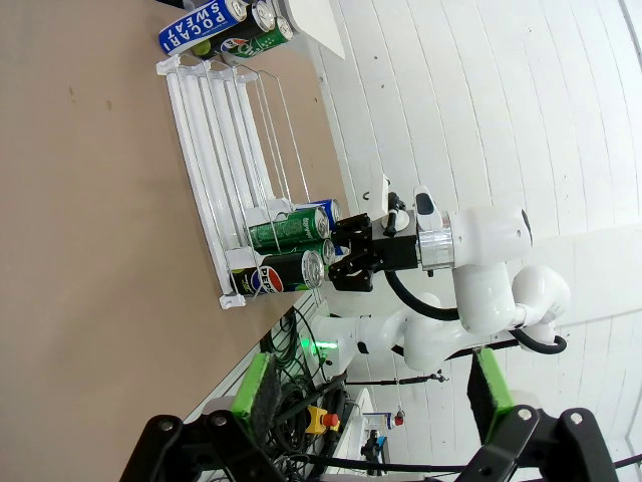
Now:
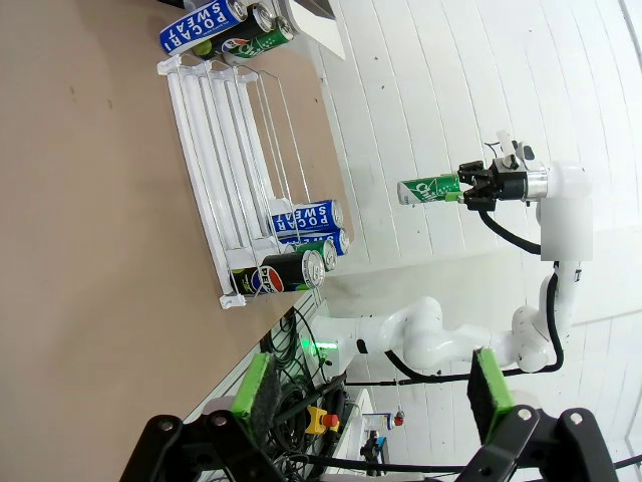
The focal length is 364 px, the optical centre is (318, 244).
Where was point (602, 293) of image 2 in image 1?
[602, 292]
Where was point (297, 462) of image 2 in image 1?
[297, 462]
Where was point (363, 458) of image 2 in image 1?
[364, 457]
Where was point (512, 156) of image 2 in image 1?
moved
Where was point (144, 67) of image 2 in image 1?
[144, 68]
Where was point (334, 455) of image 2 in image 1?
[334, 455]
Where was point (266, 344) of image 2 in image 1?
[266, 344]
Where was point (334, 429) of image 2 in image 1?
[334, 428]
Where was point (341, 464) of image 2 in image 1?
[341, 464]
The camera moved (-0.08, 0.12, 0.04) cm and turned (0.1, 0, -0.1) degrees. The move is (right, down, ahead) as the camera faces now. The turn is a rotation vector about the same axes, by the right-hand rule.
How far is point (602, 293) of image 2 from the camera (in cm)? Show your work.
In image 1: (602, 292)
Lens distortion: too large to triangulate
Estimated depth ≈ 169.8 cm
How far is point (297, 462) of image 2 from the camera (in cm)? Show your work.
In image 1: (297, 462)
Lens distortion: too large to triangulate
Estimated depth ≈ 81.3 cm
